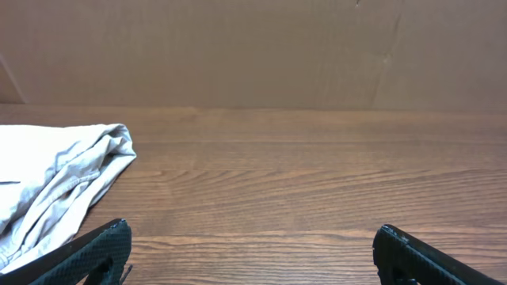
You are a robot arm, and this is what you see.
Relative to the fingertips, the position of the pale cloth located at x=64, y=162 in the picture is higher.
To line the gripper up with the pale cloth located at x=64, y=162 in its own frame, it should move 23.0 centimetres left and 8.5 centimetres down.
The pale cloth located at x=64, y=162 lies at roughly 30.9 centimetres from the camera.
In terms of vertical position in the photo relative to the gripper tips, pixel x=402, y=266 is further down.
